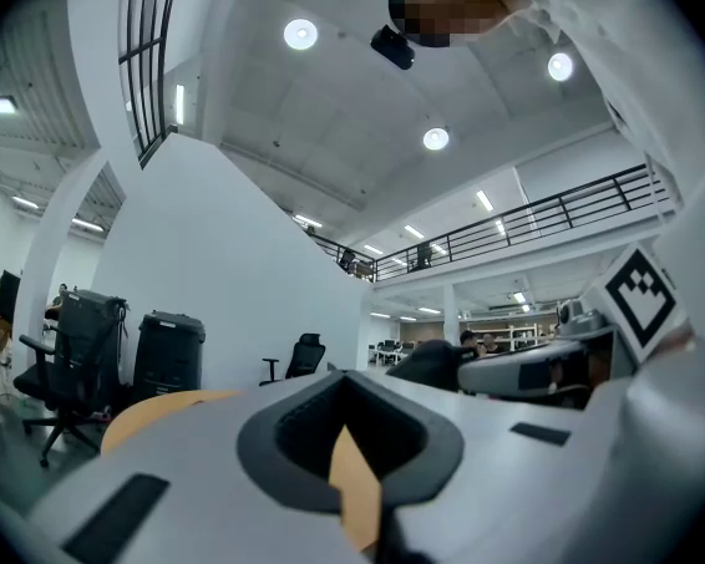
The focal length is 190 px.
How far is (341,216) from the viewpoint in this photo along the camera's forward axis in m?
7.385

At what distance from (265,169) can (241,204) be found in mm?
3936

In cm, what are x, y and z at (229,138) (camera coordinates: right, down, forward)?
(-346.5, -407.9, 394.0)

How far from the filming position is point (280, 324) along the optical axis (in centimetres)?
241.0

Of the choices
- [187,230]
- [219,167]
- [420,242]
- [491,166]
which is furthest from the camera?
[420,242]

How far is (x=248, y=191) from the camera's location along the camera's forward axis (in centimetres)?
238.4

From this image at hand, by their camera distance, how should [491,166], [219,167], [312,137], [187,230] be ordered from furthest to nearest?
[312,137]
[491,166]
[219,167]
[187,230]

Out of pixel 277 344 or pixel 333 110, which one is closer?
pixel 277 344

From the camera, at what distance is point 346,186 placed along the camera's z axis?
593.3 cm

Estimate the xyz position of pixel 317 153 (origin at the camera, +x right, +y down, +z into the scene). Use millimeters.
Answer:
(-1007, -3706, 4720)

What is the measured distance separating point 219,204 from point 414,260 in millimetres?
4769

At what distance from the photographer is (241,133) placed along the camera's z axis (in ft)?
12.655

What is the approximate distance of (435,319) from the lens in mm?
7914

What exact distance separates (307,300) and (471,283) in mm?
3448

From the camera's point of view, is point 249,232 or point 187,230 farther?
point 249,232

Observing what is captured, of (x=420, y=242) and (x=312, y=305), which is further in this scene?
(x=420, y=242)

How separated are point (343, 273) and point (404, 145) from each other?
12.862 ft

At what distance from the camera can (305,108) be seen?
3416 millimetres

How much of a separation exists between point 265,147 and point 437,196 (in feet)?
16.491

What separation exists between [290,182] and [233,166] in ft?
12.386

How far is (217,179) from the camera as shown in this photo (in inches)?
81.47

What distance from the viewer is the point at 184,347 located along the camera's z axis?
1162 millimetres

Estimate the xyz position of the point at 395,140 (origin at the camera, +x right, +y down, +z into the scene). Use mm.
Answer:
(1141, -3700, 4139)
